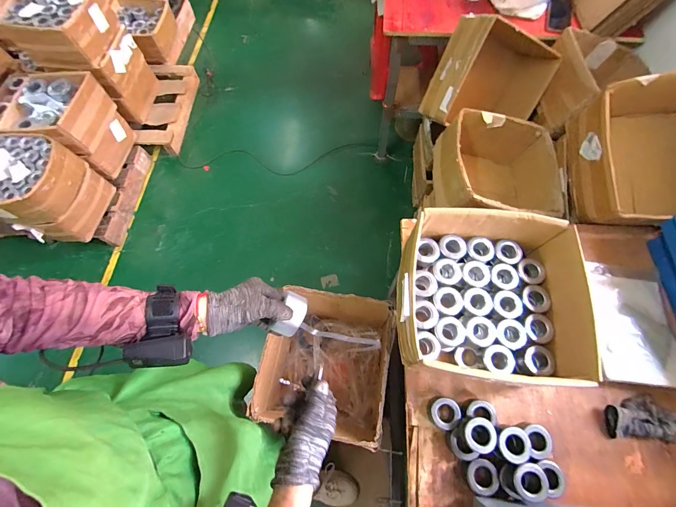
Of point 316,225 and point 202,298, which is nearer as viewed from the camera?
point 202,298

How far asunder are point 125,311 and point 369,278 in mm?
1142

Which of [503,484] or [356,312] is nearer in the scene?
[503,484]

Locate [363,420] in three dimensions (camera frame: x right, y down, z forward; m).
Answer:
(0.070, 0.459, 0.848)

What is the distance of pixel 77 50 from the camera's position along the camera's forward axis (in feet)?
4.280

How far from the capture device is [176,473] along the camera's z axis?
14.88 inches

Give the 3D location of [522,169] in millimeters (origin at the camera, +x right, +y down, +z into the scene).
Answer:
(606, -276, 1012)

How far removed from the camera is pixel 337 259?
1.472m

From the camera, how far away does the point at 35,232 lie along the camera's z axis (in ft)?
4.265

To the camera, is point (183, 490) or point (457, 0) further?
point (457, 0)

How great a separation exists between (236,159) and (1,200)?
3.101ft

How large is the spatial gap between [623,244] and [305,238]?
113.8 centimetres

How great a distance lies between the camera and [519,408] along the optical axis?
0.665 meters

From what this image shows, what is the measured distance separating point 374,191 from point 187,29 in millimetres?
1732

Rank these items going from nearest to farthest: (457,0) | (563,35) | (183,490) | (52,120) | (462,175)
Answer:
(183,490) → (462,175) → (563,35) → (457,0) → (52,120)

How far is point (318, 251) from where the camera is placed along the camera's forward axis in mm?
1480

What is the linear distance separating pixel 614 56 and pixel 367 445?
147.7cm

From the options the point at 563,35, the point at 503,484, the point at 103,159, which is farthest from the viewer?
the point at 103,159

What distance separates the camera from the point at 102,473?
9.12 inches

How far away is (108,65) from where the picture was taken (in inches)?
56.32

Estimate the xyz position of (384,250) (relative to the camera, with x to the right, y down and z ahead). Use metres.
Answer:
(0.221, -0.014, 1.471)

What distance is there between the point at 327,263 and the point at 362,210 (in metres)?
0.328

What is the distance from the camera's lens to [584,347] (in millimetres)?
609
